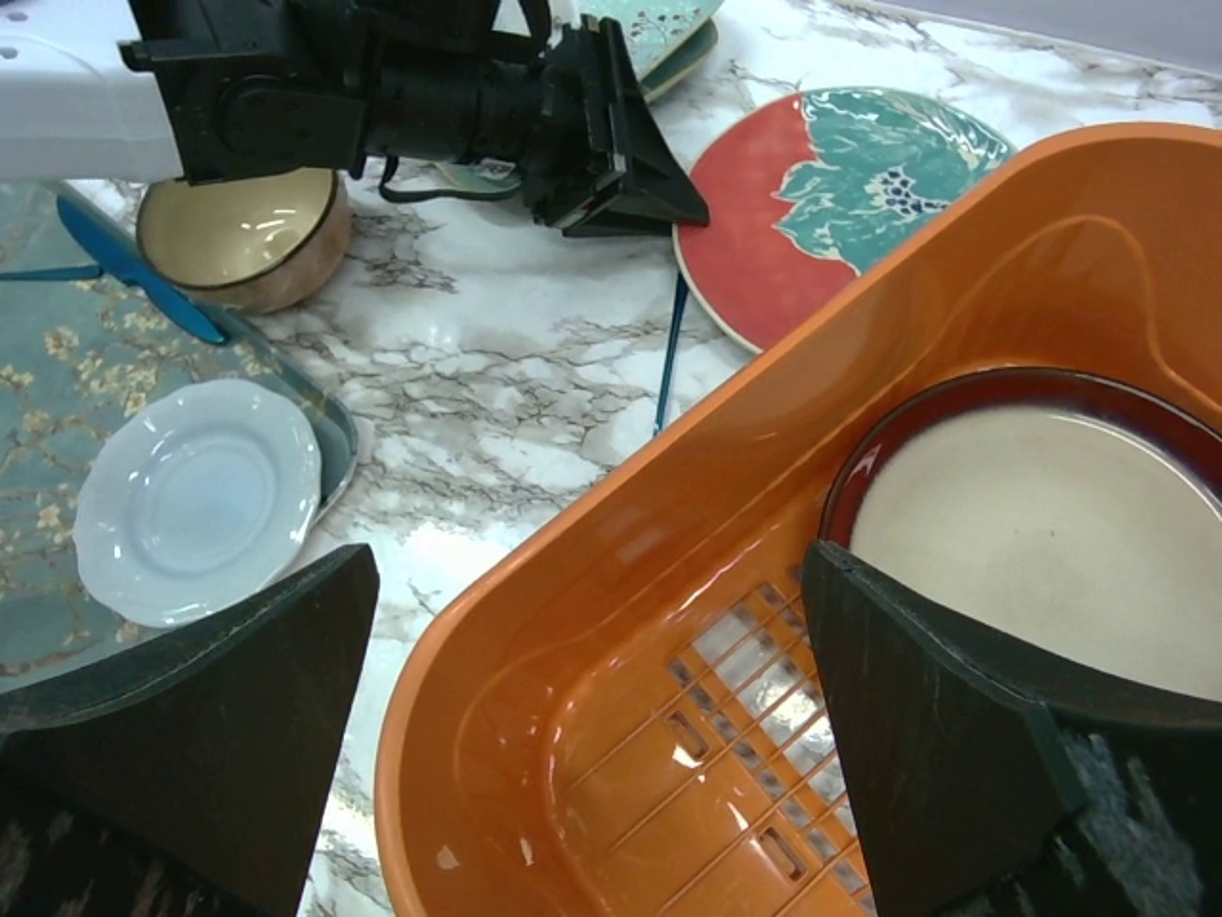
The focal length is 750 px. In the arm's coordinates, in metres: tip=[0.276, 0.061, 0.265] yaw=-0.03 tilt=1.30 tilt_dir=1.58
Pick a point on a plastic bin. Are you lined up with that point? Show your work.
Plastic bin: pixel (608, 734)
Going straight down, the gripper lands at: (664, 700)
Gap right in the image: about -0.028 m
Gap up in the image: about -0.015 m
Image right, in the arm's axes = (cos(yaw), sin(yaw)) = (cos(-0.03), sin(-0.03)) = (1.000, -0.030)
Image up, in the arm's axes = (-sin(yaw), cos(yaw)) = (0.030, 1.000)
Move = gap right * image right + gap up * image up = -0.028 * (1.000, -0.030) + (-0.015) * (0.030, 1.000) = (-0.028, -0.014) m
New position = tip + move = (0.276, 0.061) + (-0.028, -0.014) = (0.248, 0.047) m
Length of the move = sqrt((-0.028)^2 + (-0.014)^2) = 0.031 m
Lined up (within 0.02 m)? 0.031 >= 0.02, so no
